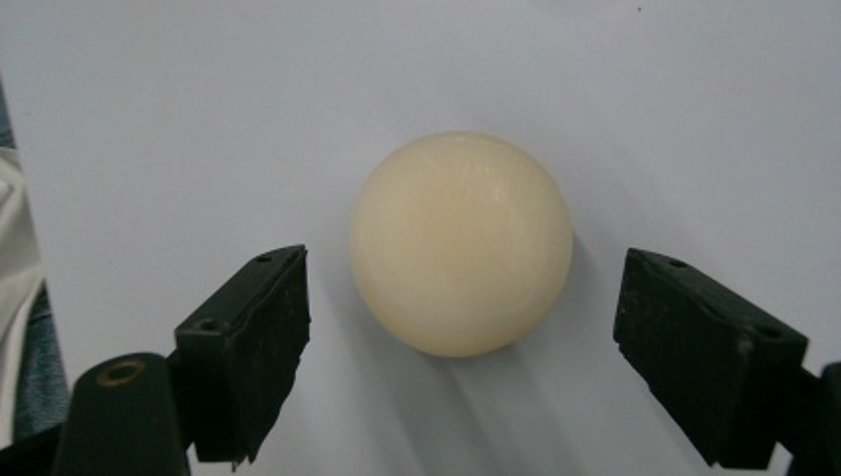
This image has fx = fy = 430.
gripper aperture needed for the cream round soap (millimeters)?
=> A grasp on the cream round soap requires a jaw opening of about 63 millimeters.
